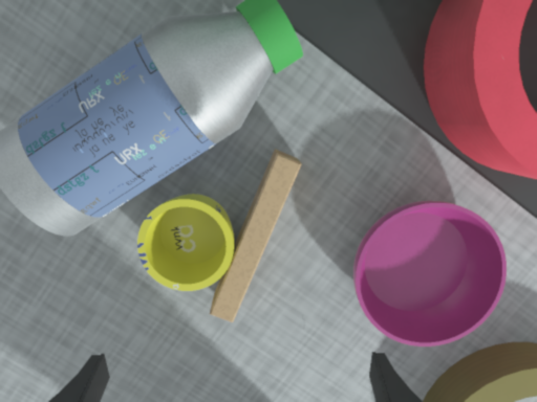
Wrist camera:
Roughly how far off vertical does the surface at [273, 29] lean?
83 deg

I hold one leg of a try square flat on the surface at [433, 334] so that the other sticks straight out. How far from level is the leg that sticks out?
8 deg

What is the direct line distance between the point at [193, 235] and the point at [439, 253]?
12.3 centimetres

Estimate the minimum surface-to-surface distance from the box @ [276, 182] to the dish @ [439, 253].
4.1 centimetres

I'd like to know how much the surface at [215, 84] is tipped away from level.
32 deg

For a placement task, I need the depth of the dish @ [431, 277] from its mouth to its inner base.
1.9 centimetres

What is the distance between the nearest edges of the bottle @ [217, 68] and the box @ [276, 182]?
1.9 centimetres

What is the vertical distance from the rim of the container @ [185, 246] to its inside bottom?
2.2 centimetres

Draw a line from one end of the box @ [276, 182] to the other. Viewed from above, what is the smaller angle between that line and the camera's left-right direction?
67 deg

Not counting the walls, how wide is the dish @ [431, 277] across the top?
6.6 centimetres

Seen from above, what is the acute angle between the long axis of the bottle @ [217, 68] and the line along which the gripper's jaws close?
32 deg

